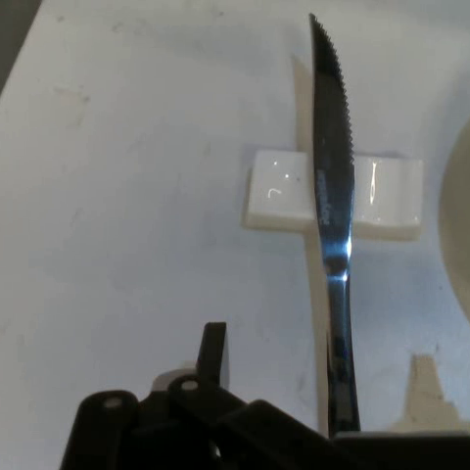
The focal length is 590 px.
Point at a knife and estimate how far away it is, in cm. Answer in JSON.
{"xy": [333, 159], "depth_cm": 25.6}
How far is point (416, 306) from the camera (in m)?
0.250
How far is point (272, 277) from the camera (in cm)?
26.0
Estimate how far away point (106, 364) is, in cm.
25.5
